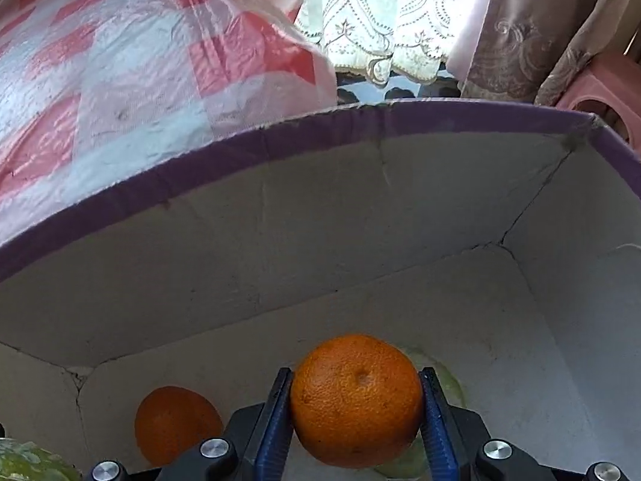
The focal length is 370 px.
breadth of the orange at column 356, row 389 - 3.7 cm
greater camera distance (the orange at column 356, row 389, the pink stool at column 613, row 80) - The pink stool
